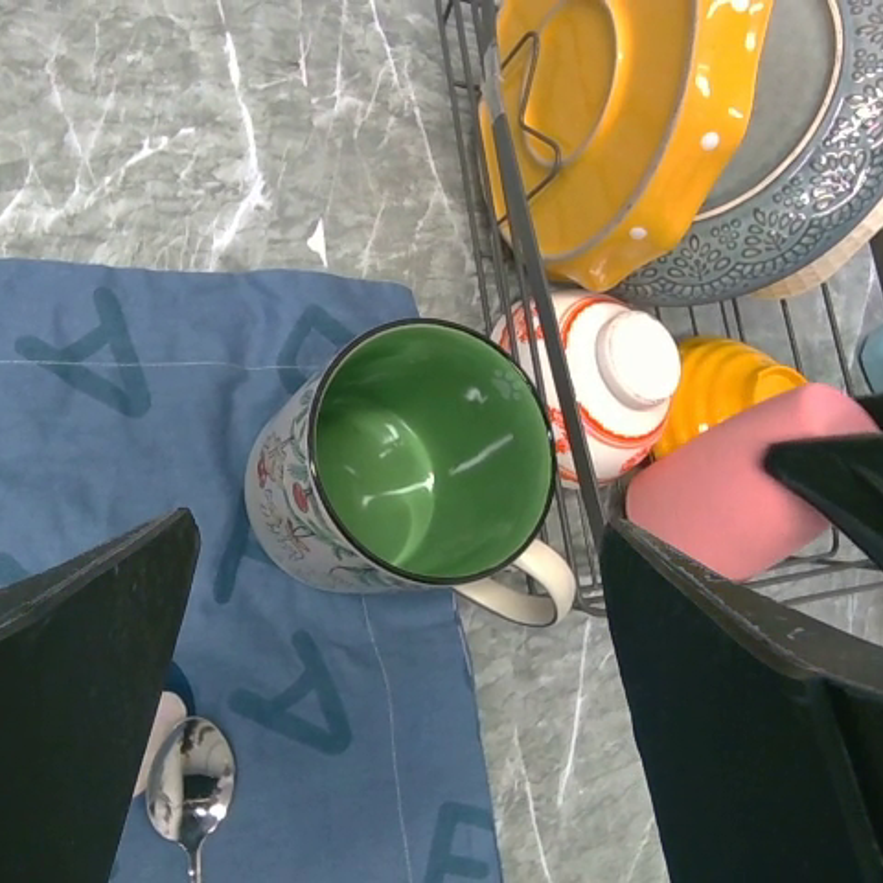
Suppose I rotate this shot 90° clockwise to make it portrait. Will the green-lined mug sit higher or lower in the frame than the pink cup? Higher.
Sorting the green-lined mug and the pink cup by pixel x in descending order, which comes first, the pink cup or the green-lined mug? The pink cup.
